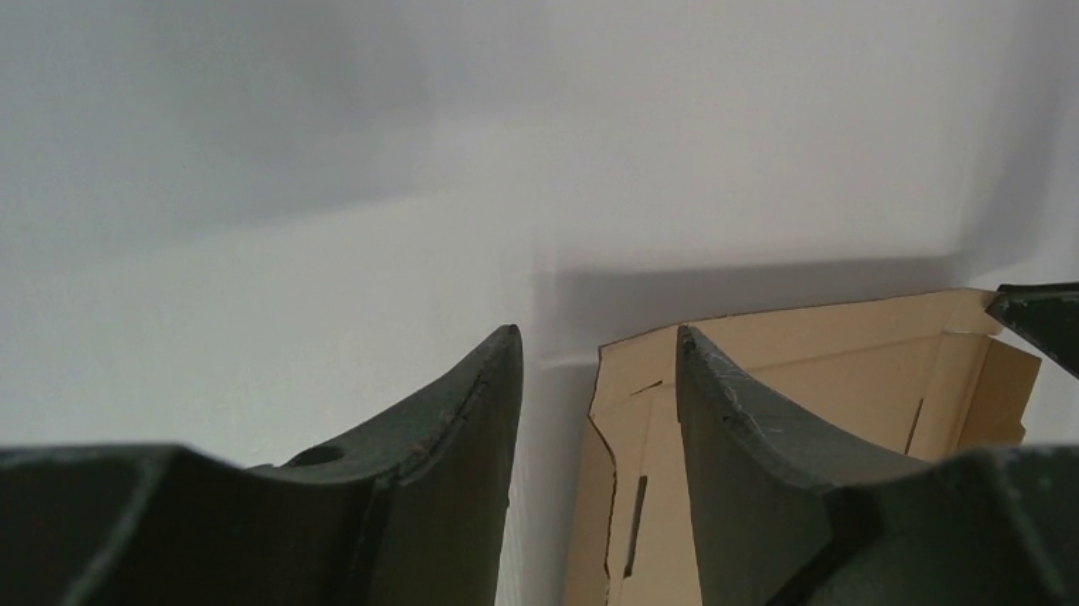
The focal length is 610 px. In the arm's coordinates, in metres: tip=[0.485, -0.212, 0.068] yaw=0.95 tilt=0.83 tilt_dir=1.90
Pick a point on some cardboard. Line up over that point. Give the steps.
Cardboard: at (894, 366)
Going straight down, the gripper lands at: (506, 290)
Error right in the picture ≈ 0.212 m
Error up in the picture ≈ -0.072 m
Picture right, in the arm's axes = (cos(yaw), sin(yaw)) = (cos(0.95), sin(0.95)) = (0.582, 0.813)
Picture up, in the arm's axes = (-sin(yaw), cos(yaw)) = (-0.813, 0.582)
Move = error right × picture right + error up × picture up = 0.212 × (0.582, 0.813) + (-0.072) × (-0.813, 0.582) = (0.182, 0.130) m
Goal = tip + move = (0.485, -0.212) + (0.182, 0.130) = (0.667, -0.082) m
Distance to move = √(0.182² + 0.130²) = 0.224 m
Lined up before moving (within 0.02 m)? 0.224 ≥ 0.02, so no
